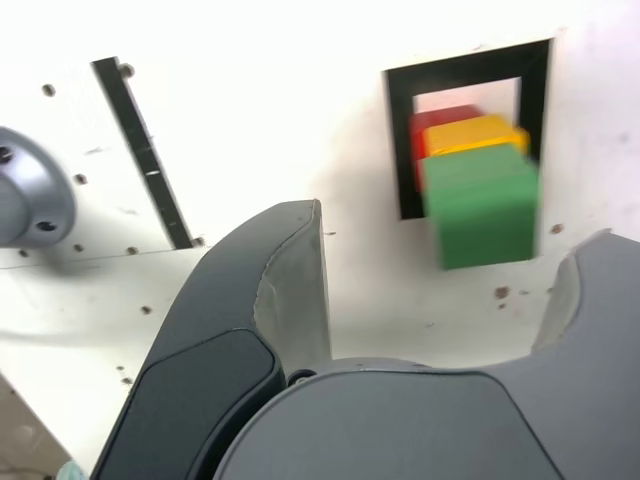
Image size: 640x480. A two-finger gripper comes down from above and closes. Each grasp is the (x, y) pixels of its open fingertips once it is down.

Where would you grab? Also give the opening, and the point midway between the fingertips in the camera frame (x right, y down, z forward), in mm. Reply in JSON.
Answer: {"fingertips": [[399, 205], [543, 180]], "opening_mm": 65, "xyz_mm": [72, -22, 184]}

